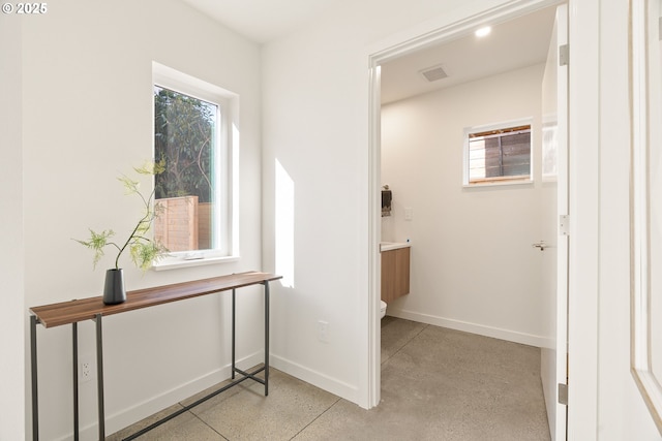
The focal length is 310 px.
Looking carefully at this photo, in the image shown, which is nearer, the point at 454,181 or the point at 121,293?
the point at 121,293

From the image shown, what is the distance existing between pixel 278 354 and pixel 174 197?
4.61 ft

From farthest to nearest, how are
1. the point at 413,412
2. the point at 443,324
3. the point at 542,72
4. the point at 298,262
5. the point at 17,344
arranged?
1. the point at 443,324
2. the point at 542,72
3. the point at 298,262
4. the point at 413,412
5. the point at 17,344

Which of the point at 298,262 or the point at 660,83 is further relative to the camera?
the point at 298,262

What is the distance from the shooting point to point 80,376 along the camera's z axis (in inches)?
62.7

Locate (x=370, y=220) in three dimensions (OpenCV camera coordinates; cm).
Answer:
(24, 0, 192)

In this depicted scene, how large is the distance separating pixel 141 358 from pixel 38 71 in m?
1.57

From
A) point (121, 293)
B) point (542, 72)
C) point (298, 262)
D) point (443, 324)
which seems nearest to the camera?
point (121, 293)

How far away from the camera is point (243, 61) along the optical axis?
2.39 m

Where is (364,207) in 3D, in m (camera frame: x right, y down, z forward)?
(0.21, -0.08, 1.92)

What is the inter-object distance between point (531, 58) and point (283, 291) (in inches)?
113

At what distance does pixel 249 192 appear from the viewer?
8.04 feet

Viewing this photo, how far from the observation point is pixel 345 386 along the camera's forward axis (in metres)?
2.03

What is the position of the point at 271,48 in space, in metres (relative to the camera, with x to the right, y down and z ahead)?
(-0.46, -1.35, 2.45)

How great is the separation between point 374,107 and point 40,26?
5.59 ft

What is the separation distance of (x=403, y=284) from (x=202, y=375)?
2158 mm

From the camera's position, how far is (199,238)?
2.26 metres

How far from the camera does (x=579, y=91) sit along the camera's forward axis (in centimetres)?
124

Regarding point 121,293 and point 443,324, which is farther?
point 443,324

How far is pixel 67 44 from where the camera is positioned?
1.55 meters

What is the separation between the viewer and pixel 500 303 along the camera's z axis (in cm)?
301

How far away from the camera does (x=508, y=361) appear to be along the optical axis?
252cm

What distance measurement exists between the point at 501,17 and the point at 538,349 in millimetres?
2668
